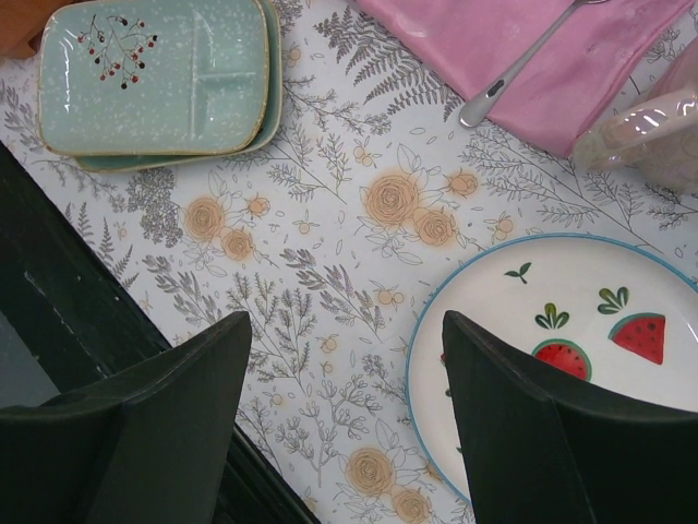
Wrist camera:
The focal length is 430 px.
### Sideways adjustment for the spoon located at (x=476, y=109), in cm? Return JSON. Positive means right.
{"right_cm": 9.6}

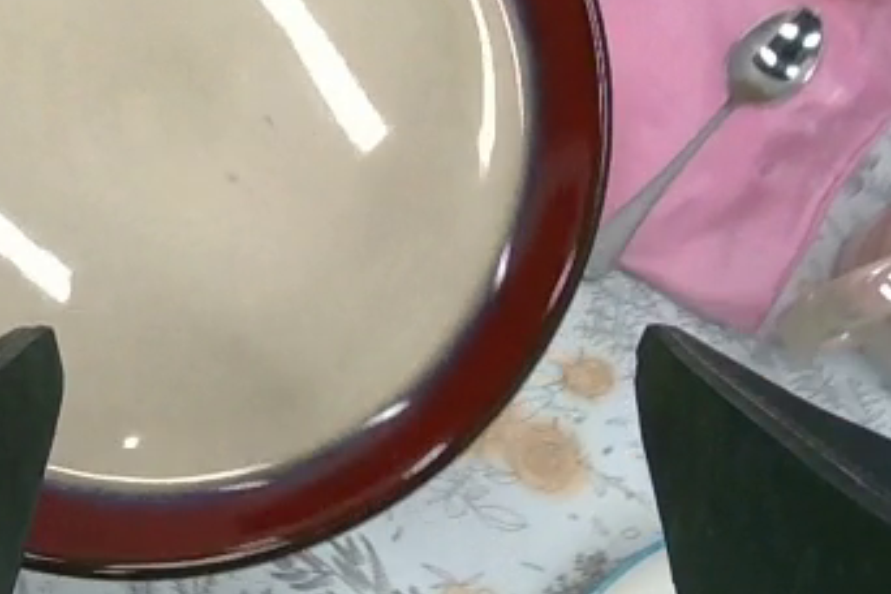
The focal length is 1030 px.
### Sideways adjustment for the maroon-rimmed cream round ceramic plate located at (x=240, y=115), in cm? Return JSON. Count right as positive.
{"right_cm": -2.5}

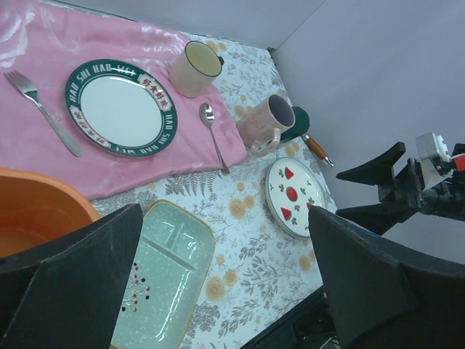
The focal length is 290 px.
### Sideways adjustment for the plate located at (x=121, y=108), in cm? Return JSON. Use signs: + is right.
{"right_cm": -19.2}

